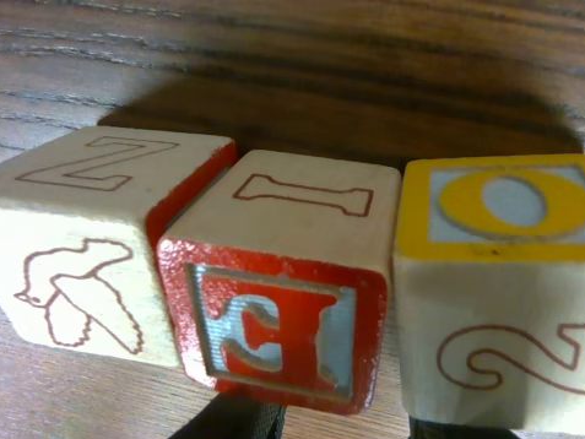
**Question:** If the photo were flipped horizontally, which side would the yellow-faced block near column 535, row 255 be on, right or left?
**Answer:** left

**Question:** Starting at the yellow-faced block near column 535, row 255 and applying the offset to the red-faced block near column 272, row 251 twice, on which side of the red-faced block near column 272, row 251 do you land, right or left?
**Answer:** left

